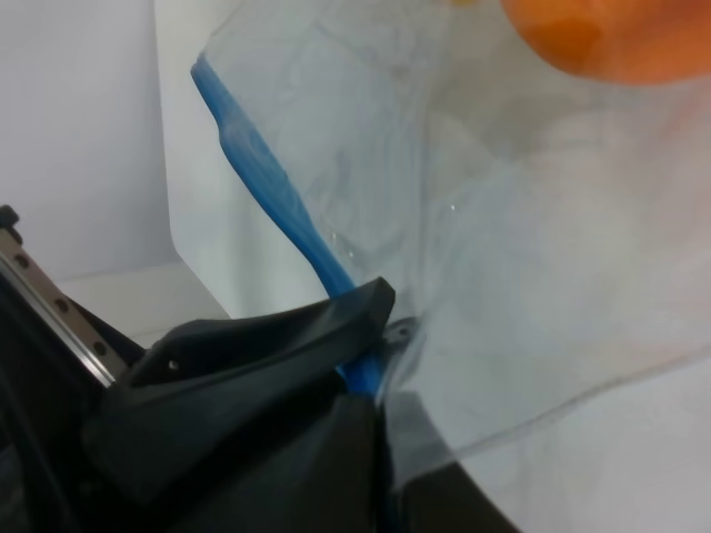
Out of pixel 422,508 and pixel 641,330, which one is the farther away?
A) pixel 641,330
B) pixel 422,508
A
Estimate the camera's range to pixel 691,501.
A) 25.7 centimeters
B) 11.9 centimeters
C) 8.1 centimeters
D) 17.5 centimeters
A
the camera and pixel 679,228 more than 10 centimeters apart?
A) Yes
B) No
A
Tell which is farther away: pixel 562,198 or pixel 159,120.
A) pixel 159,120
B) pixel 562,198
A
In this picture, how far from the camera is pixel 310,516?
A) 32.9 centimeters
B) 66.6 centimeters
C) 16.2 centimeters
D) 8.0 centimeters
D
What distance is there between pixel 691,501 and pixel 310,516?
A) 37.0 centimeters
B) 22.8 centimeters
B
